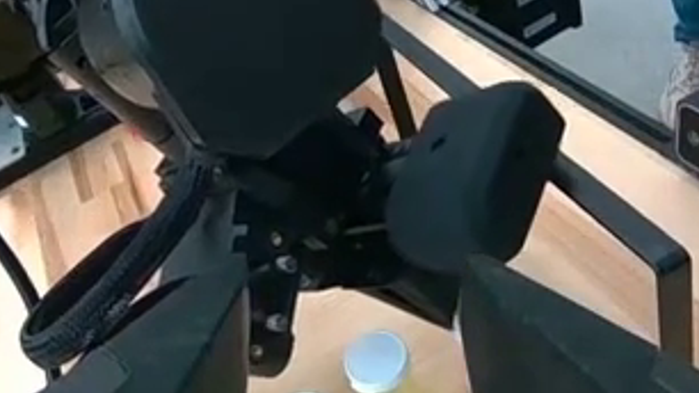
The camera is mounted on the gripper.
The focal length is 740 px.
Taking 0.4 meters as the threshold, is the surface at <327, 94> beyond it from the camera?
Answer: No.
